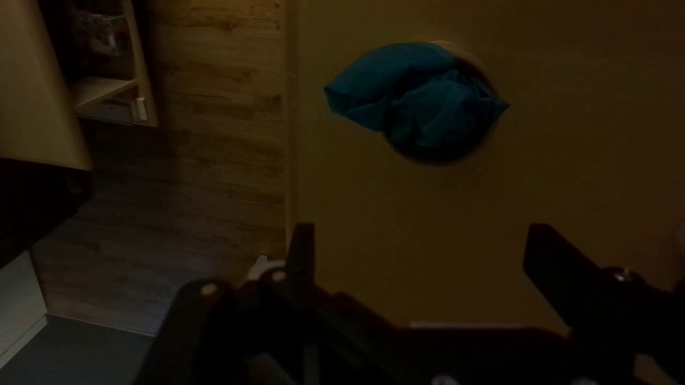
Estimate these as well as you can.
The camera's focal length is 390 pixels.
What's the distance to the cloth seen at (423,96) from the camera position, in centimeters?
I'd estimate 31.1 centimeters.
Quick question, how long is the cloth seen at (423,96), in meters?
I make the cloth seen at (423,96) about 0.129 meters.
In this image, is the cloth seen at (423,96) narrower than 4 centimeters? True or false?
false
